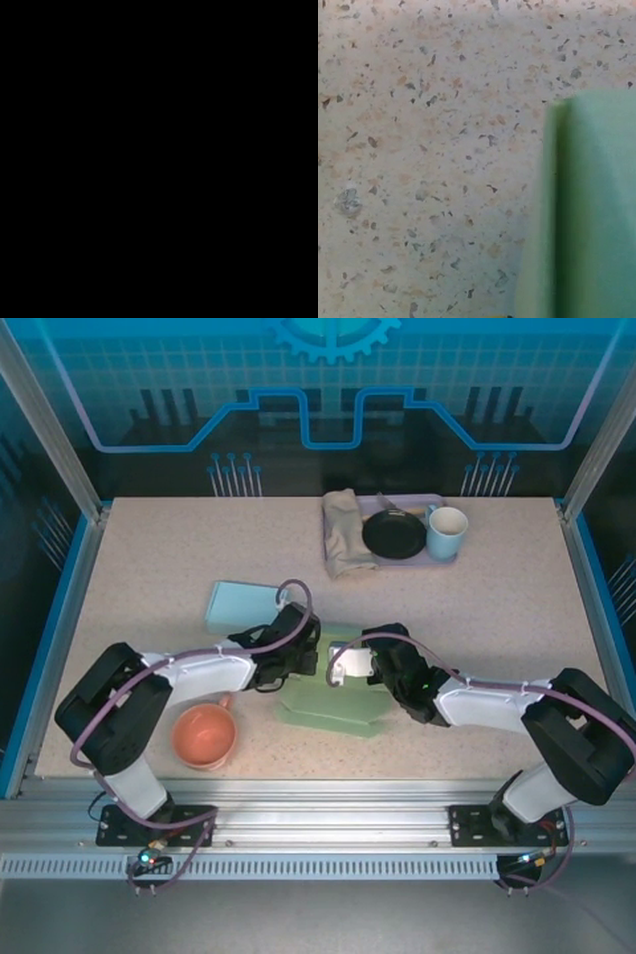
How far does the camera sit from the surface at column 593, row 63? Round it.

15 centimetres

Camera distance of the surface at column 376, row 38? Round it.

14 centimetres

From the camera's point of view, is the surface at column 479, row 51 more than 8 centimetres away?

yep

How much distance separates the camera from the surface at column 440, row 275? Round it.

13 centimetres

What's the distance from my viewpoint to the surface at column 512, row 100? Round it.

14 centimetres

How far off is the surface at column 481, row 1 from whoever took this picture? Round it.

15 centimetres

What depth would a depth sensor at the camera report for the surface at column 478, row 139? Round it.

14 centimetres

